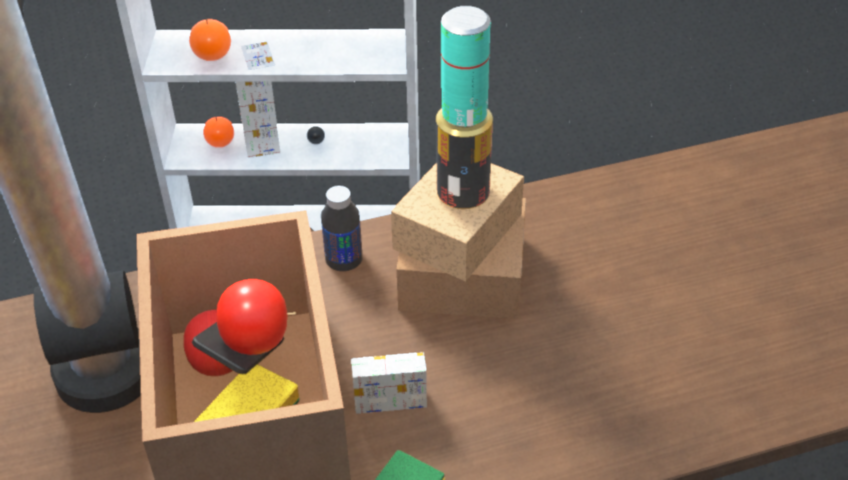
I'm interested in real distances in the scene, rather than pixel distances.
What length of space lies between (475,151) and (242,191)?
1480mm

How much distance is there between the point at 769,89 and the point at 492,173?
177.2 cm

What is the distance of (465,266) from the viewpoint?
1.378 metres

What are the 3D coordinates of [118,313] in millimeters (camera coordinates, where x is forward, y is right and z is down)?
(1287, -346, 83)

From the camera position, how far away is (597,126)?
287.9 cm

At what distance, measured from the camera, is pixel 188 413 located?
135.2 cm

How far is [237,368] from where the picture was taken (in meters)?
1.239

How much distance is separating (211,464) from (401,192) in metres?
1.589

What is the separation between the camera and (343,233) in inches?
57.94

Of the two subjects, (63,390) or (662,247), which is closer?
(63,390)

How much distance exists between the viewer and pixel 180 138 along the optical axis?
8.059 feet

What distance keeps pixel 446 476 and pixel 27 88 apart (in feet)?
2.024

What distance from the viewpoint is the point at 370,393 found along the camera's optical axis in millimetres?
1327

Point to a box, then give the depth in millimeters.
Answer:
(455,228), 1368 millimeters

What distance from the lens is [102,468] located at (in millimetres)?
1301

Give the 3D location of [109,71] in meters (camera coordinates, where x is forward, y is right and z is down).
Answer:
(3.076, -0.851, -0.456)

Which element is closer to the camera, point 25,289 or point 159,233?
point 159,233

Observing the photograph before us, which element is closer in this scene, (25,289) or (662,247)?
(662,247)
